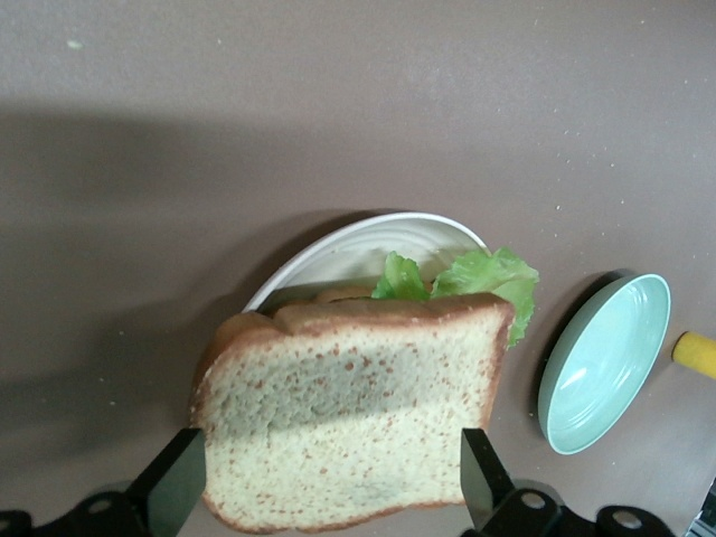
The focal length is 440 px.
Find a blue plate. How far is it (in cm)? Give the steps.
Position in the image: (605, 352)
Edge pixels: (553, 448), (648, 274)
Apparent size = √((648 - 553)² + (448 - 274)²) = 198 px
Actual size ≈ 19.7 cm
Distance = focal length × actual size / apparent size = 440 × 19.7 / 198 = 43.8 cm
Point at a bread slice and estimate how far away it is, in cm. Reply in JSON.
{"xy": [333, 407], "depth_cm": 18.5}
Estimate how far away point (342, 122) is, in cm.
21.0
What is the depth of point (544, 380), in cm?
39.9
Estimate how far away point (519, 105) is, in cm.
27.4
